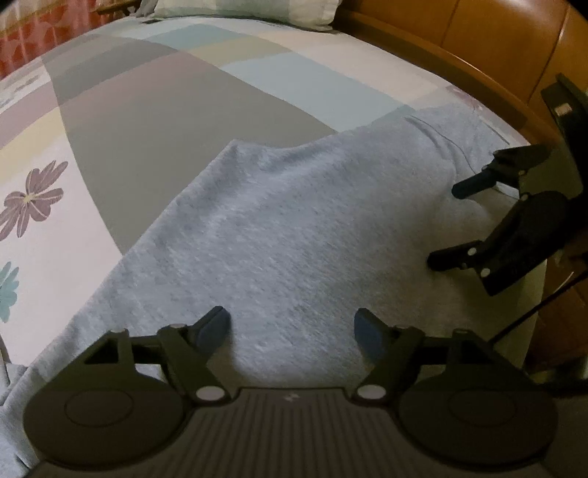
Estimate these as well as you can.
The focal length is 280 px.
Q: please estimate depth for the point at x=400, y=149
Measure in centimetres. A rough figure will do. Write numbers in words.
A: Twenty-five centimetres
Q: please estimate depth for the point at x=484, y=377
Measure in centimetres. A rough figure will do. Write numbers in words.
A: Six centimetres
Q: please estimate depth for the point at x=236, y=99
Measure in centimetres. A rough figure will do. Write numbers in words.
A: Twenty-eight centimetres
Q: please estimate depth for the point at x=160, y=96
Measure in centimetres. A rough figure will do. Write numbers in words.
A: Twenty-seven centimetres
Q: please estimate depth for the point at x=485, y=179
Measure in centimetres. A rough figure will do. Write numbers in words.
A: Twenty centimetres
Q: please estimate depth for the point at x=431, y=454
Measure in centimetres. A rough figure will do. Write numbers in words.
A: Four centimetres
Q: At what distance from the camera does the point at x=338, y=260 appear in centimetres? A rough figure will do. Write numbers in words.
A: Eighteen centimetres
